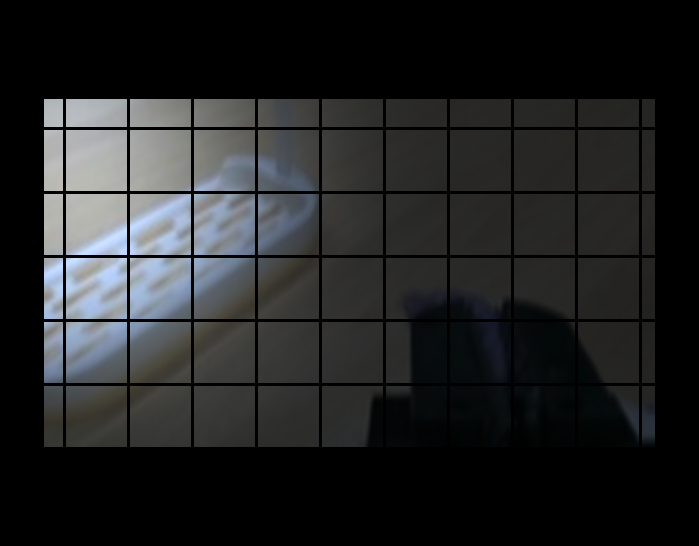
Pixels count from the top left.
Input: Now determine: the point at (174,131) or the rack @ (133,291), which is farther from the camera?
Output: The point at (174,131).
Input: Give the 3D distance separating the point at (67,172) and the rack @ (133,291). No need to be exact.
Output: Roughly 0.11 m.
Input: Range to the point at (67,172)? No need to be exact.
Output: Roughly 0.37 m.
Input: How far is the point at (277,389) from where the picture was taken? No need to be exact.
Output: Roughly 0.27 m.
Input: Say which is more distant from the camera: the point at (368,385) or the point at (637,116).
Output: The point at (637,116).
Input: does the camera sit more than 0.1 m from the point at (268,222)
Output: Yes.
